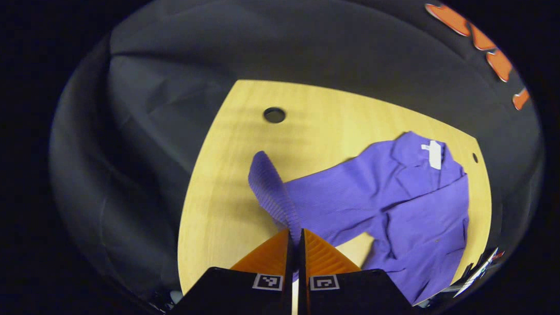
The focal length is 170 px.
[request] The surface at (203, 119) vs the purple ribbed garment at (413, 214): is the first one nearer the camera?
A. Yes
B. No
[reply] B
